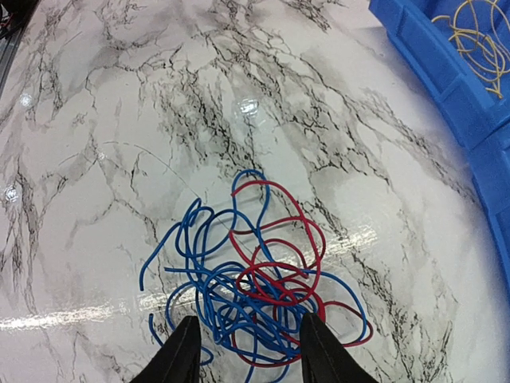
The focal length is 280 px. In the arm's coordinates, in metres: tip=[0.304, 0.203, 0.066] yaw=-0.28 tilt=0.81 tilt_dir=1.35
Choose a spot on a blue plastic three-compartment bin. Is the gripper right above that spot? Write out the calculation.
Blue plastic three-compartment bin: at (476, 116)
Where the gripper would land: (255, 317)
Gap right in the picture ≈ 0.139 m
Gap up in the picture ≈ 0.100 m
Picture right, in the arm's axes = (cos(yaw), sin(yaw)) = (cos(-0.28), sin(-0.28)) = (0.961, -0.276)
Picture up, in the arm's axes = (-sin(yaw), cos(yaw)) = (0.276, 0.961)
Move = gap right × picture right + gap up × picture up = 0.139 × (0.961, -0.276) + 0.100 × (0.276, 0.961) = (0.161, 0.058) m
Goal = tip + move = (0.304, 0.203) + (0.161, 0.058) = (0.465, 0.261) m
Distance to move = √(0.161² + 0.058²) = 0.171 m
Lined up (within 0.02 m)? 0.171 ≥ 0.02, so no
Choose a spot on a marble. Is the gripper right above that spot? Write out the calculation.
Marble: at (124, 127)
Where the gripper would land: (255, 317)
Gap right in the picture ≈ -0.101 m
Gap up in the picture ≈ 0.132 m
Picture right, in the arm's axes = (cos(yaw), sin(yaw)) = (cos(-0.28), sin(-0.28)) = (0.961, -0.276)
Picture up, in the arm's axes = (-sin(yaw), cos(yaw)) = (0.276, 0.961)
Move = gap right × picture right + gap up × picture up = -0.101 × (0.961, -0.276) + 0.132 × (0.276, 0.961) = (-0.061, 0.155) m
Goal = tip + move = (0.304, 0.203) + (-0.061, 0.155) = (0.243, 0.358) m
Distance to move = √((-0.061)² + 0.155²) = 0.167 m
Lined up (within 0.02 m)? 0.167 ≥ 0.02, so no
